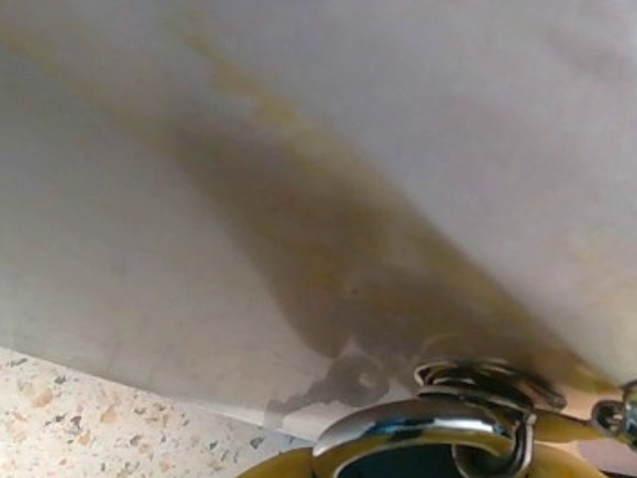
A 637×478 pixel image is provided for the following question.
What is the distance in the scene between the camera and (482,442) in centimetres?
7.9

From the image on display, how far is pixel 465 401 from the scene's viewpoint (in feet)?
0.268

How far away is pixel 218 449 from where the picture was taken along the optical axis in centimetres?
19.0

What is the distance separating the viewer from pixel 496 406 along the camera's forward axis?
0.268ft

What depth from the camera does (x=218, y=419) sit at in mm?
189

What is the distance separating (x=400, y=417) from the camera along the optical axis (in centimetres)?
8.0

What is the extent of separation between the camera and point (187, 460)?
18.4cm

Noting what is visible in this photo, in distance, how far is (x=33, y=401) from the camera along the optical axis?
15.4 centimetres
